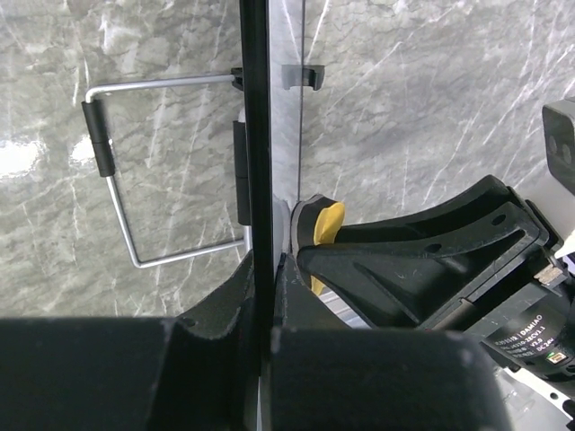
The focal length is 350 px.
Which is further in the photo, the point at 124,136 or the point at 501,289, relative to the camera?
the point at 124,136

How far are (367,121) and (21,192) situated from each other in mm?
289

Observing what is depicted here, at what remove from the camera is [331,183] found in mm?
357

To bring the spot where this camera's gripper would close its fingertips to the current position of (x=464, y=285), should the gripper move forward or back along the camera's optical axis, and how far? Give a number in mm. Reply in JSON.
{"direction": "forward", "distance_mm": 32}

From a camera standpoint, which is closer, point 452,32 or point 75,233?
point 75,233

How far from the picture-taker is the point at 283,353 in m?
0.032

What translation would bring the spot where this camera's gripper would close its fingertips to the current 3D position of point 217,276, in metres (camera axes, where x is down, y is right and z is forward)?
(0.041, -0.062, 0.202)

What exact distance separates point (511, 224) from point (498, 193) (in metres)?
0.035

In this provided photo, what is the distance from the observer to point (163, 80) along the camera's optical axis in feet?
0.806

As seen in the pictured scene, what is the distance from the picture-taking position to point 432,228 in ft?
0.678

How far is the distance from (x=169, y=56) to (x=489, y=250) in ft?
0.760

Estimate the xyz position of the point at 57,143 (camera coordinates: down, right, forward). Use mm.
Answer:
(-51, -155, 236)

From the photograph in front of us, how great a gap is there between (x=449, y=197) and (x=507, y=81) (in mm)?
147

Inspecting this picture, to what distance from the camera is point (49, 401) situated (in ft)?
0.097

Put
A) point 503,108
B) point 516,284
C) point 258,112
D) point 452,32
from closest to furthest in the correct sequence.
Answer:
point 258,112
point 516,284
point 452,32
point 503,108

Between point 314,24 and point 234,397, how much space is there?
11.03 inches

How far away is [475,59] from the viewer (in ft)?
1.181

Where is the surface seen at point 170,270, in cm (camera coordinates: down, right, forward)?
(4.9, -10.7, 32.4)

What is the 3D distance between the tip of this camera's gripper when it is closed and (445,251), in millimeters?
93

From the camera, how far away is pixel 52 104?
225mm

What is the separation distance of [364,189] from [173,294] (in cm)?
22.3

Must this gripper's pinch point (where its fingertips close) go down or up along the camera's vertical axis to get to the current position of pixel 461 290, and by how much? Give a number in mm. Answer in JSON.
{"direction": "down", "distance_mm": 20}

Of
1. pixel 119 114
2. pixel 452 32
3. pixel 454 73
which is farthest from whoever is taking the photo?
pixel 454 73

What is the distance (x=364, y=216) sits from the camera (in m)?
0.401

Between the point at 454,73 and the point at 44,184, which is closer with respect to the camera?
the point at 44,184

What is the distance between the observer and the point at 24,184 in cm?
24.0

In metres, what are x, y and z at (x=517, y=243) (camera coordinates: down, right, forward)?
(0.012, 0.109, 0.164)
